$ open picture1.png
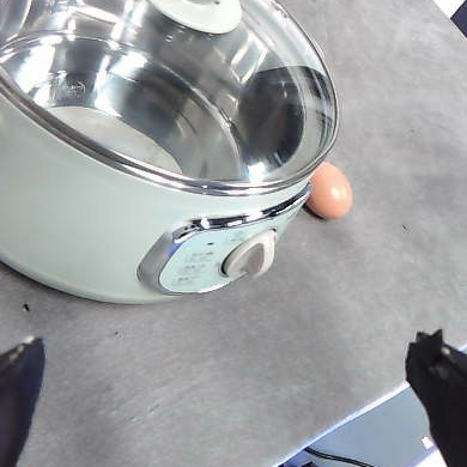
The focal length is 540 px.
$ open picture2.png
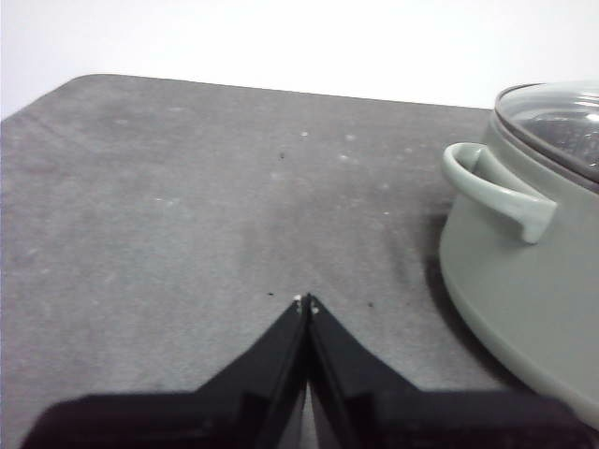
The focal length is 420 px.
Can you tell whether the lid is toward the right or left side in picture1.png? Left.
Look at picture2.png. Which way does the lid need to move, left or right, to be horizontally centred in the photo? Left.
